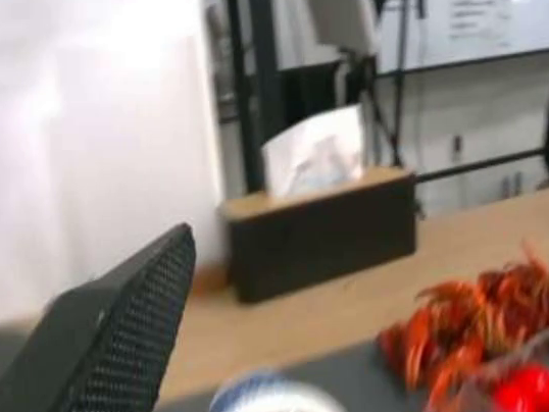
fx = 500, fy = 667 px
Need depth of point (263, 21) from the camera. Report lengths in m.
0.735
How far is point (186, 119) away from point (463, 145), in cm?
250.2
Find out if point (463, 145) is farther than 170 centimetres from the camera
Yes
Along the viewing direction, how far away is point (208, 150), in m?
0.594
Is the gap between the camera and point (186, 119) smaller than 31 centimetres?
No
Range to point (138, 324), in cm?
9.8
